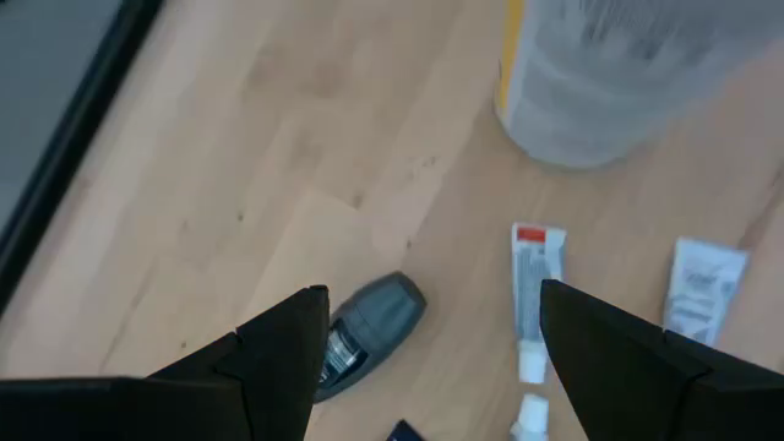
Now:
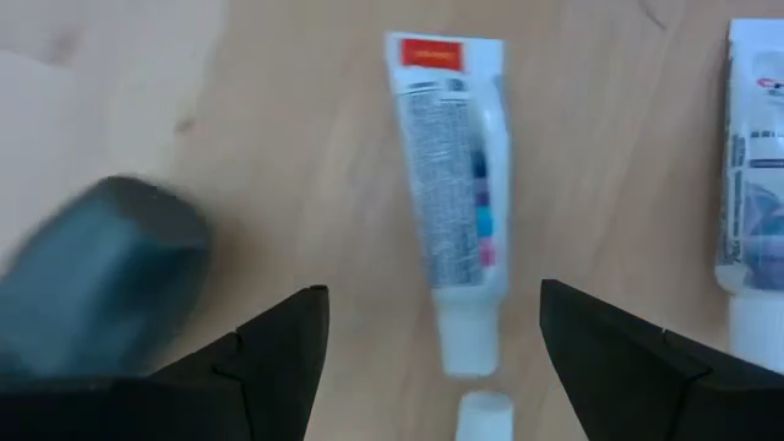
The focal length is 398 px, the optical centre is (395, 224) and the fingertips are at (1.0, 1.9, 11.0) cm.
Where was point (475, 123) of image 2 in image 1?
[547, 271]
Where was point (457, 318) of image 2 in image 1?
[528, 355]
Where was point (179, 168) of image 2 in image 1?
[404, 261]
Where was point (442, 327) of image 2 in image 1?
[521, 358]
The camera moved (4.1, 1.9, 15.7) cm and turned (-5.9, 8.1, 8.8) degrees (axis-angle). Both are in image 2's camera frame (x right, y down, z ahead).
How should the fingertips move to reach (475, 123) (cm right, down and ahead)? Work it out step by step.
Match in image 1: (547, 271)
Lens distortion: small
With the camera's turn undone = (547, 271) rotated by (5.9, -8.1, -8.8) degrees = (487, 210)
Disparity in y = 210 - 123 = 87 px
Pixels from centre = 210 - 224 = -14 px
Depth = (focal length · move down - pixels from centre · move ahead) / disparity = (398 · 1.9 - (-14) · 15.7) / 87 = (756.2 - (-219.8)) / 87 = 976 / 87 = 11.2 cm
Right of the camera = (x - centre x) · depth / focal length = (475 - 395) · 11.2 / 398 = 2.3 cm
Down from the camera = (y - centre y) · depth / focal length = (123 - 224) · 11.2 / 398 = -2.8 cm
From the fingertips = (right, down, depth) - fingertips = (2.3, -2.8, 11.2) - (1.0, 1.9, 11.0) = (1.3, -4.7, 0.2) cm
Would closing now pinch that exact spot? no
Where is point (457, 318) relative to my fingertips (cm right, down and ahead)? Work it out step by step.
Match in image 1: (528, 355)
Lens distortion: small
With the camera's turn undone = (528, 355) rotated by (5.9, -8.1, -8.8) degrees = (480, 291)
Disparity in y = 291 - 318 = -27 px
Pixels from centre = 291 - 224 = 67 px
Depth = (focal length · move down - pixels from centre · move ahead) / disparity = (398 · 1.9 - 67 · 15.7) / (-27) = (756.2 - 1051.9) / (-27) = -295.7 / (-27) = 11.0 cm
Right of the camera = (x - centre x) · depth / focal length = (457 - 395) · 11.0 / 398 = 1.7 cm
Down from the camera = (y - centre y) · depth / focal length = (318 - 224) · 11.0 / 398 = 2.6 cm
From the fingertips = (right, down, depth) - fingertips = (1.7, 2.6, 11.0) - (1.0, 1.9, 11.0) = (0.7, 0.7, 0.0) cm
Would closing now pinch that exact spot? yes
